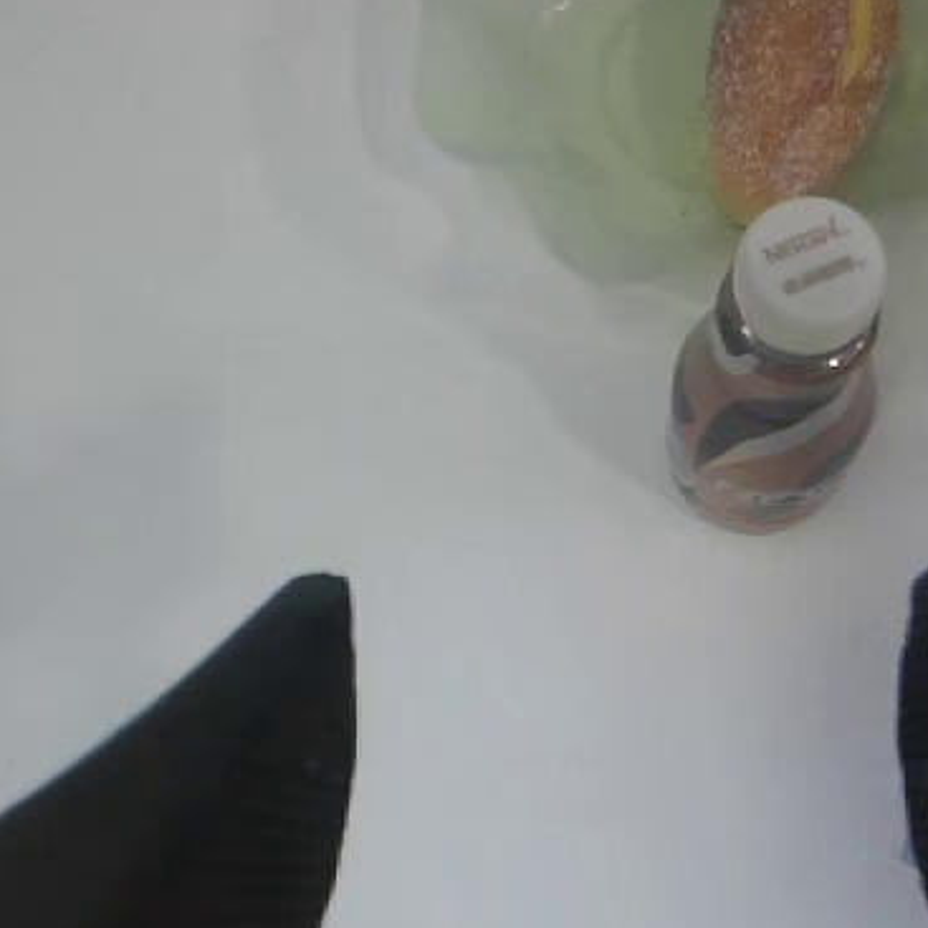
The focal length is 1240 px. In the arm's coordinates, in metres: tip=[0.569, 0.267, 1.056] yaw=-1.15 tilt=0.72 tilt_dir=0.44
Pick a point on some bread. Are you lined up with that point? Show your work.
Bread: pixel (802, 44)
Going straight down, the gripper lands at: (628, 751)
Offset right in the picture ~ 0.054 m
Offset up in the picture ~ 0.211 m
Picture right, in the arm's axes = (cos(yaw), sin(yaw)) = (cos(-1.15), sin(-1.15)) = (0.408, -0.913)
Picture up, in the arm's axes = (-sin(yaw), cos(yaw)) = (0.913, 0.408)
Move = offset right * picture right + offset up * picture up = 0.054 * (0.408, -0.913) + 0.211 * (0.913, 0.408) = (0.215, 0.037) m
New position = tip + move = (0.569, 0.267) + (0.215, 0.037) = (0.784, 0.304) m
Length of the move = sqrt(0.215**2 + 0.037**2) = 0.218 m
Lined up (within 0.02 m)? 0.218 >= 0.02, so no
